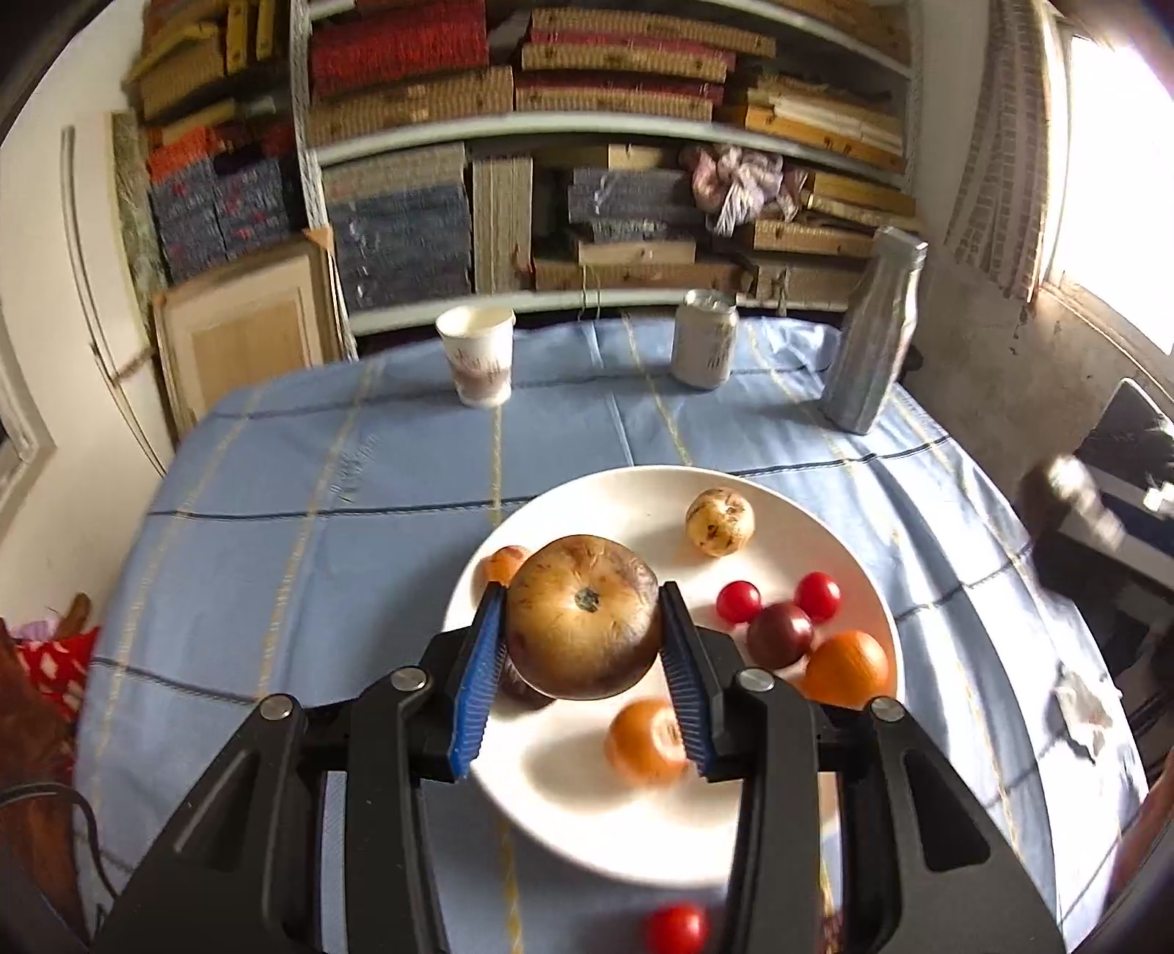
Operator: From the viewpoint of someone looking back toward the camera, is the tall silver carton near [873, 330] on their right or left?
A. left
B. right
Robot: A
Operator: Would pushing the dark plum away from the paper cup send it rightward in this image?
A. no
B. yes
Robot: B
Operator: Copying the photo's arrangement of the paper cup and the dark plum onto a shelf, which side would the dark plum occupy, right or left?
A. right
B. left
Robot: A
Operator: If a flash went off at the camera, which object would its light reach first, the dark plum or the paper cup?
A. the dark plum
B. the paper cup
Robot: A
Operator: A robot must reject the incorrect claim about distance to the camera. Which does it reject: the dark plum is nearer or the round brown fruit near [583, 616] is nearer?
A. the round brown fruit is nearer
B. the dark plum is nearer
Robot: B
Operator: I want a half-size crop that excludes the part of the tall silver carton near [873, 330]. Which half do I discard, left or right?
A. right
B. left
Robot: A
